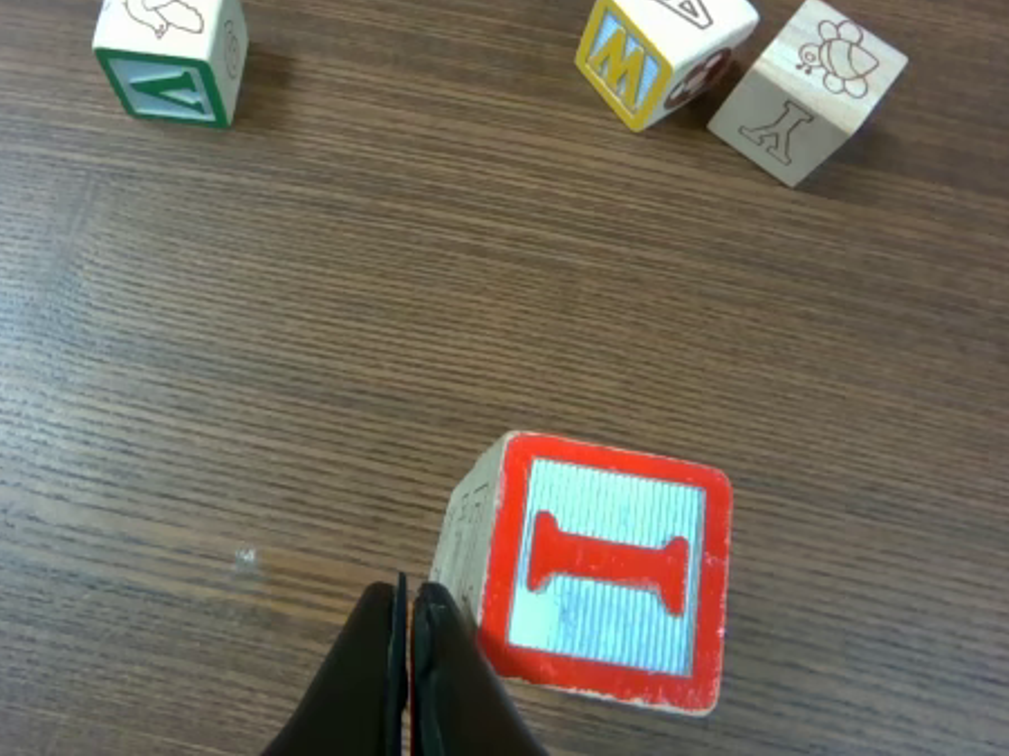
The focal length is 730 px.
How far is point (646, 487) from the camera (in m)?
0.09
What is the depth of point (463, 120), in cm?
21.0
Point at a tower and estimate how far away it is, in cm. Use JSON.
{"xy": [606, 595], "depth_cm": 8.9}
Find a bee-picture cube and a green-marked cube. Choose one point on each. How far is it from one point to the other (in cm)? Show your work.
Bee-picture cube: at (808, 88), depth ≈ 18.2 cm
Green-marked cube: at (171, 34), depth ≈ 17.9 cm
Offset in the image plane ≈ 15.9 cm
Depth offset = 18.2 - 17.9 = 0.3 cm
Distance = √(offset in the image plane² + depth offset²) = √(15.9² + 0.3²) = 15.9 cm
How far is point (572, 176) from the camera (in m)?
0.21
